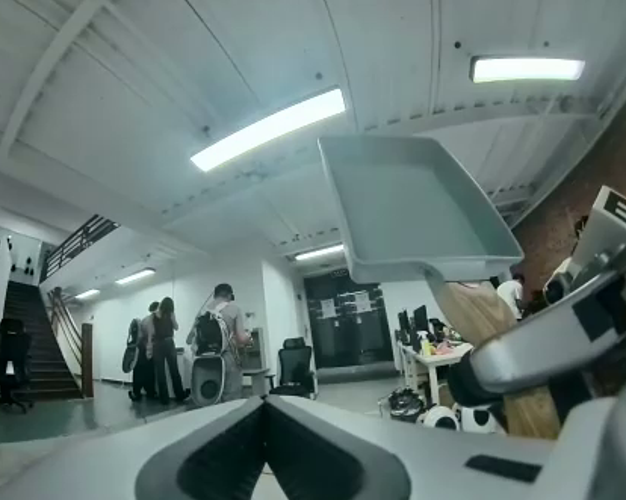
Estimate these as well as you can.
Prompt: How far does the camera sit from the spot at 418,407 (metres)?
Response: 1.708 metres

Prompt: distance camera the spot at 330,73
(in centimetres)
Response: 155.9 centimetres

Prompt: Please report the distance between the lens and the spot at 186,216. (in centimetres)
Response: 248.3 centimetres

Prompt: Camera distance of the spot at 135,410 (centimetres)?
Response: 180.5 centimetres

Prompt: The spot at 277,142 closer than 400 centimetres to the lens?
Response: yes

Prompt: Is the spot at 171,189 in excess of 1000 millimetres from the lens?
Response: yes

